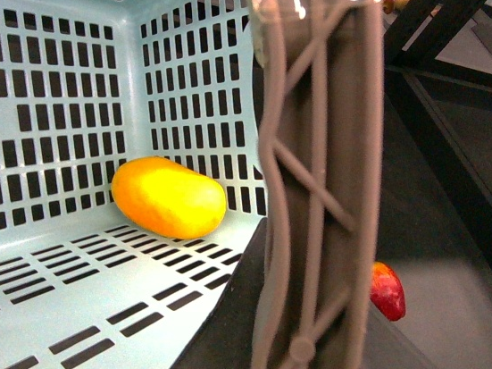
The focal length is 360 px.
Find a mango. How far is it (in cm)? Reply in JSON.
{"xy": [170, 198], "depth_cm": 28.2}
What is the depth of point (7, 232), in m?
0.272
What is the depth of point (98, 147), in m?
0.320
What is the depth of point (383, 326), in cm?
6.7
